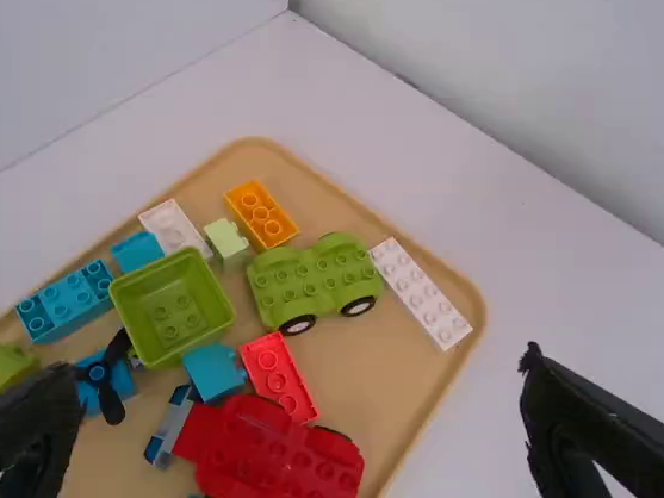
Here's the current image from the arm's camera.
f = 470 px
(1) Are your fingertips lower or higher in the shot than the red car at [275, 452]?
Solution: In the shot, the fingertips appear higher than the red car at [275, 452].
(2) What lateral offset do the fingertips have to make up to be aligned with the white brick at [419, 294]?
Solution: 0.093 m right or so.
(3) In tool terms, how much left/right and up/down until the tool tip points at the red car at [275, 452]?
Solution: 0.014 m left and 0.170 m down, roughly.
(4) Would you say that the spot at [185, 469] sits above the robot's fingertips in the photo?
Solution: No.
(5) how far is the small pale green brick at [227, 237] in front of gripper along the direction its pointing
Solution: 0.236 m from the fingertips.
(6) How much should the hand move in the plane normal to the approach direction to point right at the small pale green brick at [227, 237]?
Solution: It's 0.054 m left and 0.095 m down.
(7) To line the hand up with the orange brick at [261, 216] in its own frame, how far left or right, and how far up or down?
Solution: It's 0.031 m left and 0.094 m down in the gripper's frame.
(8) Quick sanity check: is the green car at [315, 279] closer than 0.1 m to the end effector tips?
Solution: no
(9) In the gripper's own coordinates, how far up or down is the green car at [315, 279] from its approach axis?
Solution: The TCP, moving up or down in the end effector's frame to center on the green car at [315, 279], needs to go 0.122 m down.
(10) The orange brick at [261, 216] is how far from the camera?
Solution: 0.379 m, roughly.
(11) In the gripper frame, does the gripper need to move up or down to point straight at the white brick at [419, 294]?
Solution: For pointing at the white brick at [419, 294], the required vertical shift in the tool frame is down.
